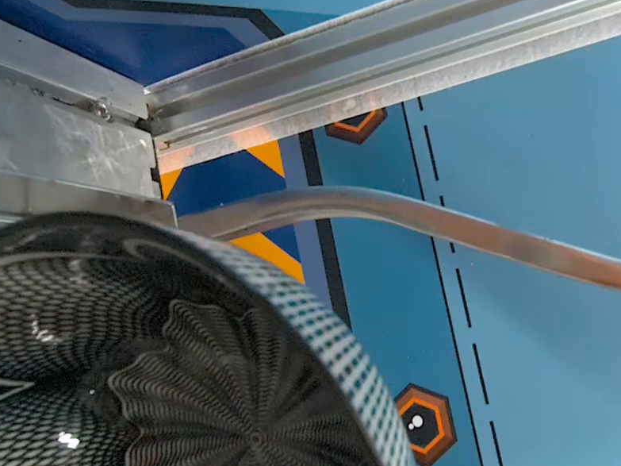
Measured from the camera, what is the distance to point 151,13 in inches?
11.71

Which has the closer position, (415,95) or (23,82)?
(23,82)

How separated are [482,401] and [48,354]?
25.3cm

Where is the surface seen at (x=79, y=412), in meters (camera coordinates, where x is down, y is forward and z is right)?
(0.041, 0.147, -0.054)

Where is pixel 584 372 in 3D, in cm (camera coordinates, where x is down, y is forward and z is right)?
(7.8, 29.4, 16.4)

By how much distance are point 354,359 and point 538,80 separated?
0.28 meters

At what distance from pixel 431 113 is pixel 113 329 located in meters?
0.25

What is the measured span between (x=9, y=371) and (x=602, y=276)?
0.16 meters

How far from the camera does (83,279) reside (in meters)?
0.13

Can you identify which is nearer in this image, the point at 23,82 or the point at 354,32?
the point at 23,82

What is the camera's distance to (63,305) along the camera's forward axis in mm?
131

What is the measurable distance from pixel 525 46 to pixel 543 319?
0.16m

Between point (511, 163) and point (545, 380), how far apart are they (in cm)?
12.6

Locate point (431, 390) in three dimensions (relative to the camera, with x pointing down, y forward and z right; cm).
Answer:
(9.2, 32.9, 7.8)

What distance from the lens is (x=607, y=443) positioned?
0.29m

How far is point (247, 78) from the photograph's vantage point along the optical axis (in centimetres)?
35.0

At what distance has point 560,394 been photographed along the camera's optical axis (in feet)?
0.98

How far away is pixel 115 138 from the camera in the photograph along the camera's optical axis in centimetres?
29.9

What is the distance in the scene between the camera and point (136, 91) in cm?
35.6

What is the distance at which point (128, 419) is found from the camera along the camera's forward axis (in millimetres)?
151
